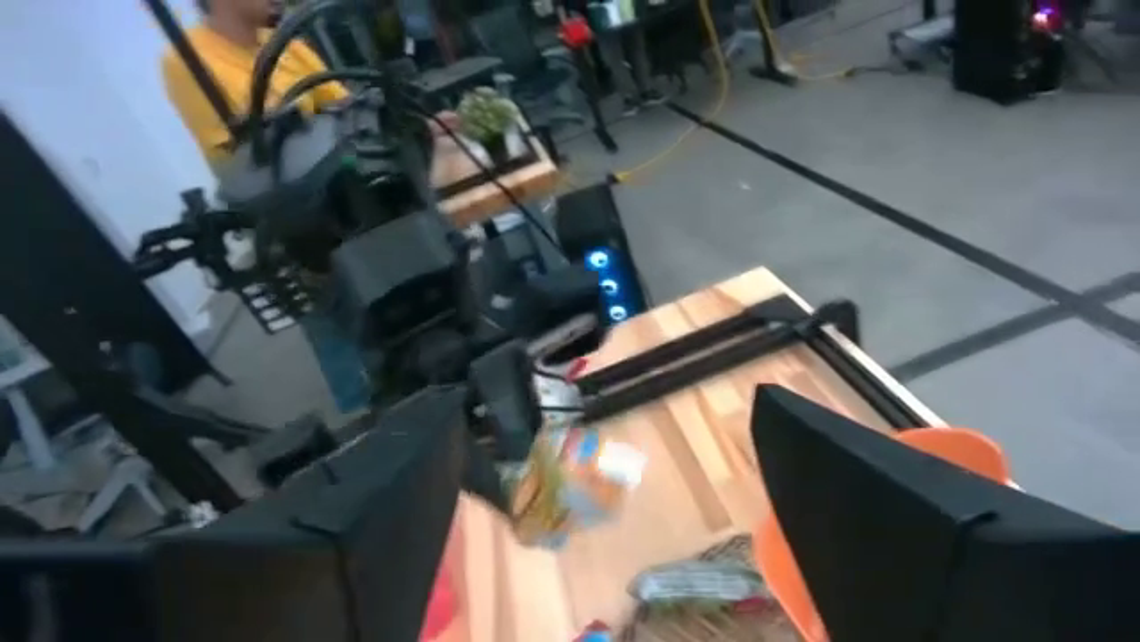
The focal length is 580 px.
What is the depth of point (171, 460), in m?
0.629
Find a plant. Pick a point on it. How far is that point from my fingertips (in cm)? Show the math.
Where the fingertips would meet: at (623, 417), depth ≈ 10.9 cm
Plant: at (488, 113), depth ≈ 172.3 cm
Ahead = object depth - fingertip depth = 172.3 - 10.9 = 161.4 cm
Right of the fingertips ≈ -24.4 cm
Down from the fingertips ≈ -62.8 cm
Distance = √(ahead² + right² + down²) = √(161.4² + (-24.4)² + (-62.8)²) = 174.9 cm
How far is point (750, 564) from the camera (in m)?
0.496
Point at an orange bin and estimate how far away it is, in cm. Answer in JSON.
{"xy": [964, 446], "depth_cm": 39.5}
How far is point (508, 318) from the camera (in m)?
0.310
